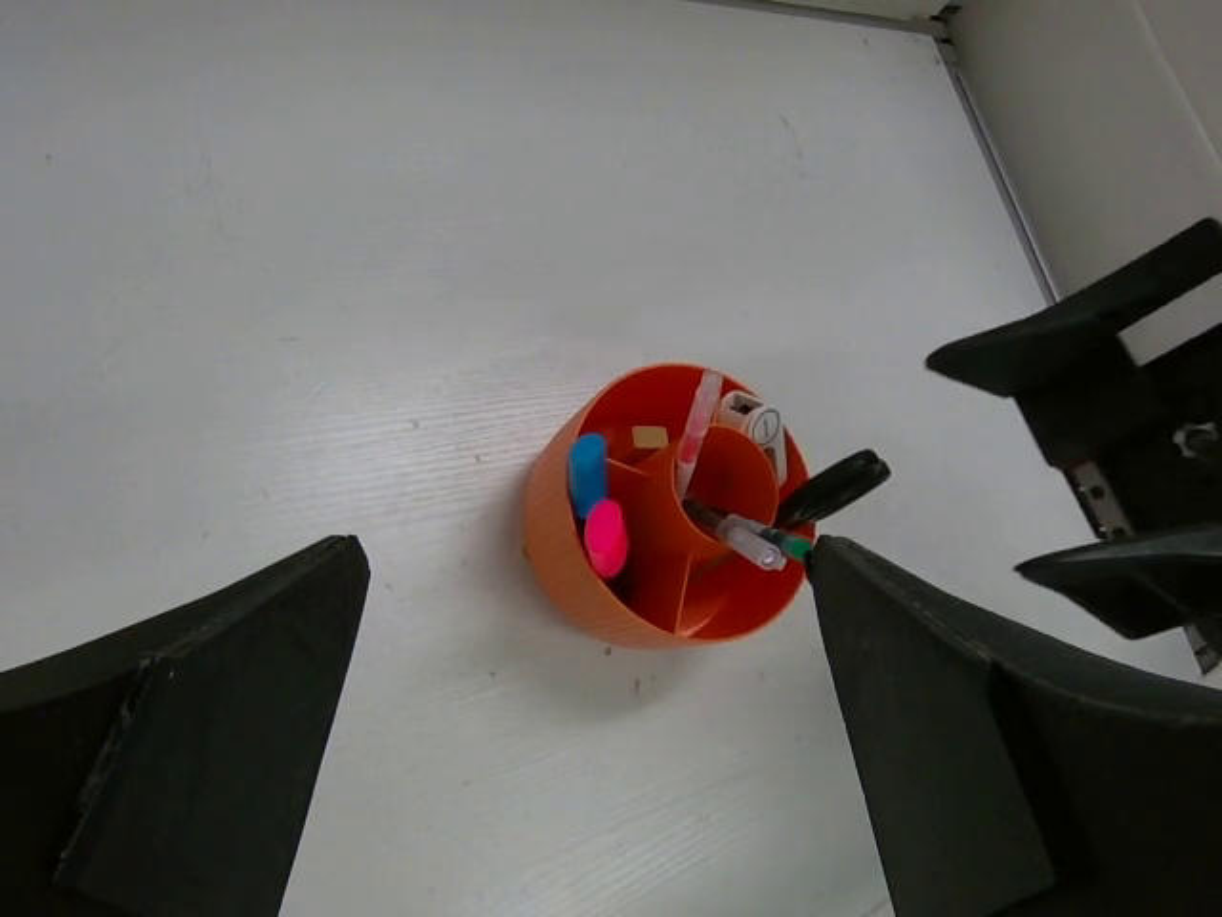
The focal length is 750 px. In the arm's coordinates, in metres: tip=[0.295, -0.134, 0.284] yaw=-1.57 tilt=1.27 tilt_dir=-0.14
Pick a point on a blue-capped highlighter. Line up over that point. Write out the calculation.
Blue-capped highlighter: at (587, 469)
Going straight down, the gripper lands at: (386, 668)
Error right in the picture ≈ 0.067 m
Error up in the picture ≈ 0.083 m
Picture right, in the arm's axes = (cos(yaw), sin(yaw)) = (cos(-1.57), sin(-1.57)) = (0.001, -1.000)
Picture up, in the arm's axes = (-sin(yaw), cos(yaw)) = (1.000, 0.001)
Move = error right · picture right + error up · picture up = 0.067 · (0.001, -1.000) + 0.083 · (1.000, 0.001) = (0.083, -0.067) m
Target = tip + move = (0.295, -0.134) + (0.083, -0.067) = (0.378, -0.201) m
Distance to move = √(0.083² + (-0.067)²) = 0.107 m
Lined up before the move (within 0.02 m)? 0.107 ≥ 0.02, so no
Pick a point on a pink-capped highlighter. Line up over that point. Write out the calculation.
Pink-capped highlighter: at (606, 539)
Going straight down, the gripper lands at: (386, 668)
Error right in the picture ≈ 0.077 m
Error up in the picture ≈ 0.051 m
Picture right, in the arm's axes = (cos(yaw), sin(yaw)) = (cos(-1.57), sin(-1.57)) = (0.001, -1.000)
Picture up, in the arm's axes = (-sin(yaw), cos(yaw)) = (1.000, 0.001)
Move = error right · picture right + error up · picture up = 0.077 · (0.001, -1.000) + 0.051 · (1.000, 0.001) = (0.051, -0.077) m
Target = tip + move = (0.295, -0.134) + (0.051, -0.077) = (0.346, -0.211) m
Distance to move = √(0.051² + (-0.077)²) = 0.092 m
Lined up before the move (within 0.02 m)? 0.092 ≥ 0.02, so no
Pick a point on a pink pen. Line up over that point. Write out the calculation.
Pink pen: at (697, 430)
Going straight down, the gripper lands at: (386, 668)
Error right in the picture ≈ 0.112 m
Error up in the picture ≈ 0.100 m
Picture right, in the arm's axes = (cos(yaw), sin(yaw)) = (cos(-1.57), sin(-1.57)) = (0.001, -1.000)
Picture up, in the arm's axes = (-sin(yaw), cos(yaw)) = (1.000, 0.001)
Move = error right · picture right + error up · picture up = 0.112 · (0.001, -1.000) + 0.100 · (1.000, 0.001) = (0.100, -0.112) m
Target = tip + move = (0.295, -0.134) + (0.100, -0.112) = (0.395, -0.246) m
Distance to move = √(0.100² + (-0.112)²) = 0.150 m
Lined up before the move (within 0.02 m)? 0.150 ≥ 0.02, so no
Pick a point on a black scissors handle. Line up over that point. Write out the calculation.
Black scissors handle: at (835, 488)
Going straight down, the gripper lands at: (386, 668)
Error right in the picture ≈ 0.183 m
Error up in the picture ≈ 0.079 m
Picture right, in the arm's axes = (cos(yaw), sin(yaw)) = (cos(-1.57), sin(-1.57)) = (0.001, -1.000)
Picture up, in the arm's axes = (-sin(yaw), cos(yaw)) = (1.000, 0.001)
Move = error right · picture right + error up · picture up = 0.183 · (0.001, -1.000) + 0.079 · (1.000, 0.001) = (0.079, -0.183) m
Target = tip + move = (0.295, -0.134) + (0.079, -0.183) = (0.374, -0.317) m
Distance to move = √(0.079² + (-0.183)²) = 0.199 m
Lined up before the move (within 0.02 m)? 0.199 ≥ 0.02, so no
